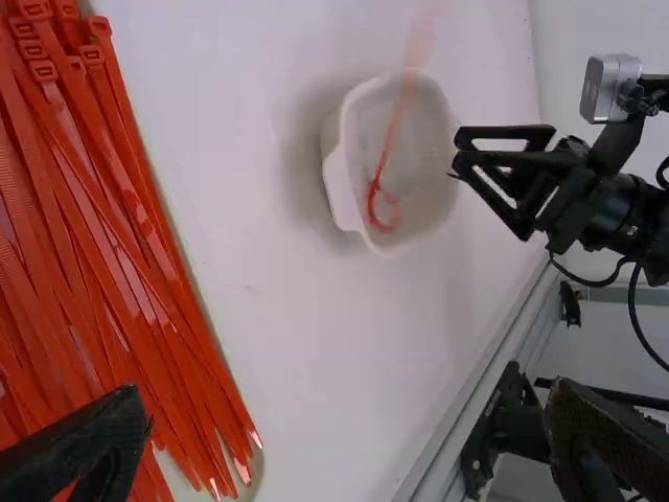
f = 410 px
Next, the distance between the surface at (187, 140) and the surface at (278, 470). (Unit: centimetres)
about 24.2 cm
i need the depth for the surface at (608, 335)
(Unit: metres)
about 0.894 m
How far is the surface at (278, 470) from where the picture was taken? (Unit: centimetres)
about 30.5 cm
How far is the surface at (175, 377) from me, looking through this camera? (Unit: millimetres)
about 232 mm
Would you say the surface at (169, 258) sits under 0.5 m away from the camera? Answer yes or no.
yes
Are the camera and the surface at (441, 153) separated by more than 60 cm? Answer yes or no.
no
